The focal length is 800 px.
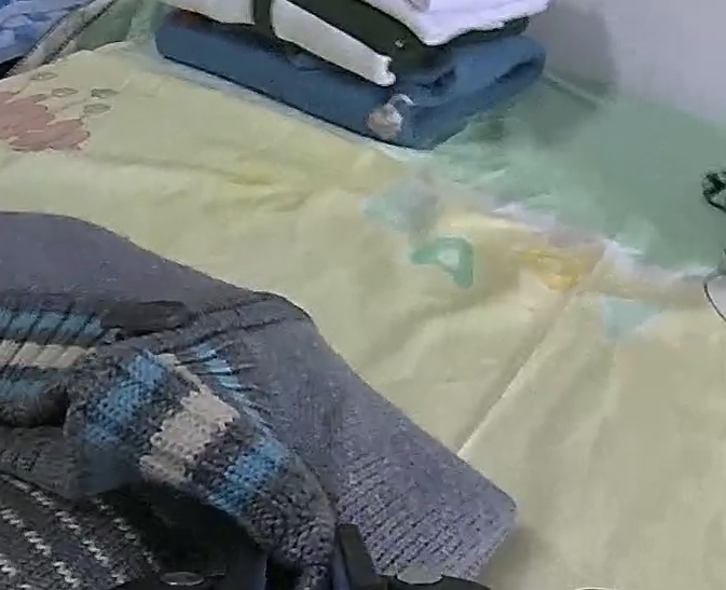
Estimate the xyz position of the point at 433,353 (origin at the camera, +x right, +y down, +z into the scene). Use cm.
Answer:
(2.9, 2.4, 33.5)

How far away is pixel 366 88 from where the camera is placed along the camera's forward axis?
0.477 metres

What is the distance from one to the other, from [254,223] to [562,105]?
0.286 m

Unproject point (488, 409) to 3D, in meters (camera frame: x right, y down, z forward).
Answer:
(0.049, 0.044, 0.310)

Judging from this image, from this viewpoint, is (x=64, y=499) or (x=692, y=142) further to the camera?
(x=692, y=142)

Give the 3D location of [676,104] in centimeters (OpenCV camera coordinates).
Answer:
(24.2, -14.9, 57.4)

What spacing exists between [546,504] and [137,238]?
8.98 inches

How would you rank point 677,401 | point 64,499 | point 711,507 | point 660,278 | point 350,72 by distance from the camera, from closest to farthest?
point 64,499 < point 711,507 < point 677,401 < point 660,278 < point 350,72

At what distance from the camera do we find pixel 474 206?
1.428ft

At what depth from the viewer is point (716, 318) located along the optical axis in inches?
14.67

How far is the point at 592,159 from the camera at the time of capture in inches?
19.90

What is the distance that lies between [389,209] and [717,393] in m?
0.192

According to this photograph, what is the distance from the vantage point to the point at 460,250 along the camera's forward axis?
400 mm

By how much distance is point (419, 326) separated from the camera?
0.348 m

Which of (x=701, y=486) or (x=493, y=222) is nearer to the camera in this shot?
(x=701, y=486)

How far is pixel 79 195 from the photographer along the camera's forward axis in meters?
0.407

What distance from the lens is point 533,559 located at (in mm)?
254

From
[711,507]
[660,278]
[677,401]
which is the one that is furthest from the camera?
[660,278]

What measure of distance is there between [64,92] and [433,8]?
0.262 m

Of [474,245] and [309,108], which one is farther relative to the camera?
[309,108]

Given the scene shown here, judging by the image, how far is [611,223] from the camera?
43.7 centimetres

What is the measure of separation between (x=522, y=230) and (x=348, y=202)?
0.093 m
